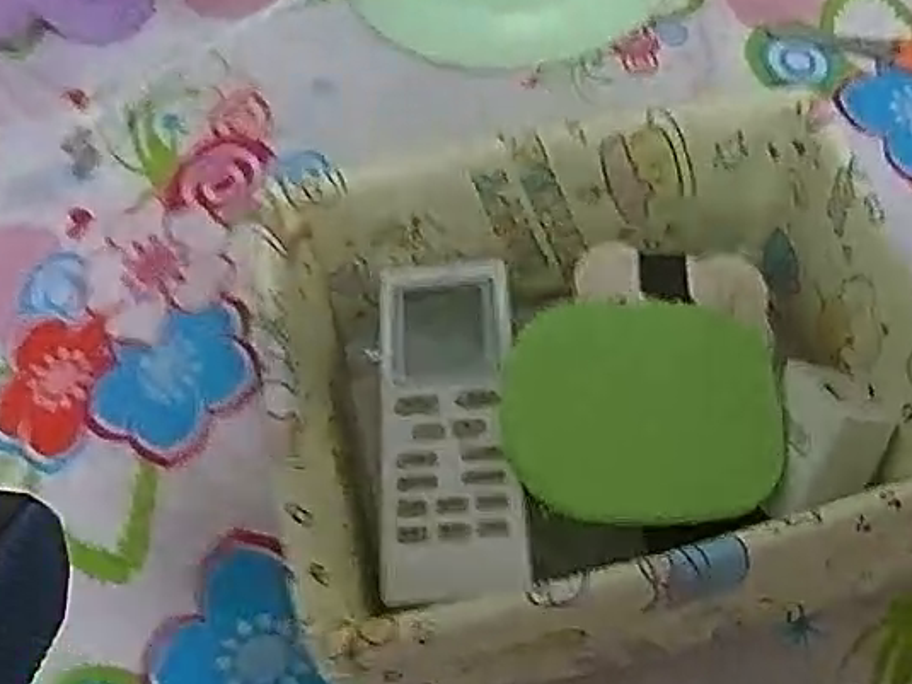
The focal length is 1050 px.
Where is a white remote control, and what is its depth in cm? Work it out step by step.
Position in the image: (445, 427)
Endpoints: (369, 440), (499, 429)
Size in the image = sqrt((499 - 369)**2 + (440 - 429)**2) = 130 px
True size ~ 4.1 cm
Distance = focal length * true size / size in the image = 1050 * 4.1 / 130 = 33.1 cm
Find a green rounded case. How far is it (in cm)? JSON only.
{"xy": [640, 413], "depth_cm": 32.0}
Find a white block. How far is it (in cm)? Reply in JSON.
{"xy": [834, 435], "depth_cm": 30.7}
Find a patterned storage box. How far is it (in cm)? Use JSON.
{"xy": [887, 526], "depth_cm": 25.9}
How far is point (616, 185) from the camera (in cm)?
36.1
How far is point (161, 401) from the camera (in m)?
0.397
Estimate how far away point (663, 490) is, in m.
0.308
